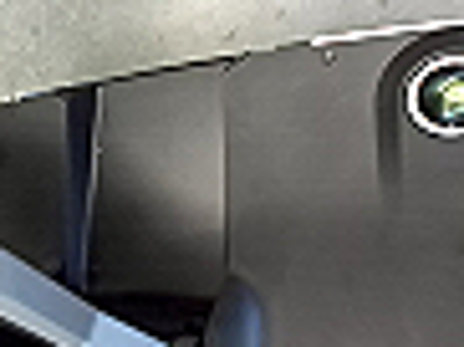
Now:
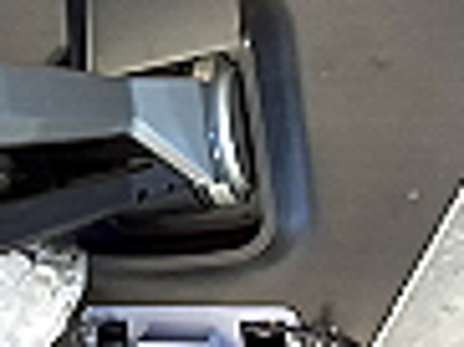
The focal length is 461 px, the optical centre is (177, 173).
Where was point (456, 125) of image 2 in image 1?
out of view
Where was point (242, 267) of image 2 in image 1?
out of view
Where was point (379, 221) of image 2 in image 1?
out of view
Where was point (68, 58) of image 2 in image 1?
[66, 262]
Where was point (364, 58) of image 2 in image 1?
out of view
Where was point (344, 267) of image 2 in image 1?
out of view
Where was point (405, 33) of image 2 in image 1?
out of view
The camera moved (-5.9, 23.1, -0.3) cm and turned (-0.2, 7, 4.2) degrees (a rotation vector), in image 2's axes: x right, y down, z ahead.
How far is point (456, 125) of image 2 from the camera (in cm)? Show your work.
In image 1: out of view, so can't triangulate
Depth ≈ 33.4 cm
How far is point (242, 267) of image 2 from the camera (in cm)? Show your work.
In image 1: out of view, so can't triangulate
Depth ≈ 38.1 cm
